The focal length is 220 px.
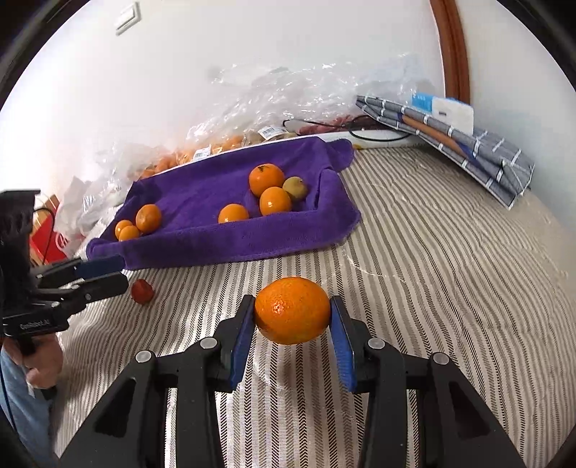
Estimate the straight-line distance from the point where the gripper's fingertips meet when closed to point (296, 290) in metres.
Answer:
0.028

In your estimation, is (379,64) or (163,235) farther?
(379,64)

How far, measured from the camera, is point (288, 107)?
38.8 cm

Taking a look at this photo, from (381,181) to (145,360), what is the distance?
0.934 ft

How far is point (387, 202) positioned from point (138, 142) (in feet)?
2.109

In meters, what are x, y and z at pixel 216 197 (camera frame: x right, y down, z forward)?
(-0.107, -0.067, 0.296)

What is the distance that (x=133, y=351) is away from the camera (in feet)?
0.461

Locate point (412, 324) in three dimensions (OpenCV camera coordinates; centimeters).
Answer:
(7.9, 5.3, 12.5)

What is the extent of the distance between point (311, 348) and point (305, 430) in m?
0.054

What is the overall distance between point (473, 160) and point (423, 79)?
1.222ft

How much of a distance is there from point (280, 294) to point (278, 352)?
5.3 centimetres

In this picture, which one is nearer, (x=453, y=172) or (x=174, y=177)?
(x=453, y=172)

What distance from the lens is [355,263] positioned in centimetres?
17.3

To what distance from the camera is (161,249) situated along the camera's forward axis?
20.1 cm

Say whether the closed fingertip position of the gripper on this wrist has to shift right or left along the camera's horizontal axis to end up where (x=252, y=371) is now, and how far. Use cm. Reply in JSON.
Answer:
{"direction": "left", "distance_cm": 2.6}

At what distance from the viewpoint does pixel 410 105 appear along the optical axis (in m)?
0.379

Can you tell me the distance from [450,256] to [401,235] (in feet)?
0.164

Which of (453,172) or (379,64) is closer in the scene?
(453,172)

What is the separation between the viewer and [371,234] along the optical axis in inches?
7.56

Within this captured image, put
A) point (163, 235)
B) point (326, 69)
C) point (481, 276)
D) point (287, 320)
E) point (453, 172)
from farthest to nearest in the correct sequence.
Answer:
1. point (326, 69)
2. point (453, 172)
3. point (163, 235)
4. point (481, 276)
5. point (287, 320)

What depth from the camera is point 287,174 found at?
291mm

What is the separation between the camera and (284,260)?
192 millimetres

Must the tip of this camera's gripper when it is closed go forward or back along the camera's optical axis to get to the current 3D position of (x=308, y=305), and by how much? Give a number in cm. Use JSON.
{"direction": "back", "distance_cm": 2.7}

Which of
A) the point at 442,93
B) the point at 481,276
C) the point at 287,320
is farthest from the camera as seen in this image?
the point at 442,93

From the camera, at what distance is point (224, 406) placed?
10.6 centimetres

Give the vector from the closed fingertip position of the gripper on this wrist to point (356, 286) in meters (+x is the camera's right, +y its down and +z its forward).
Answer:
(0.047, -0.006, 0.029)

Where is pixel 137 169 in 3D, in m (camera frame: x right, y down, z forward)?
(-0.346, -0.169, 0.385)
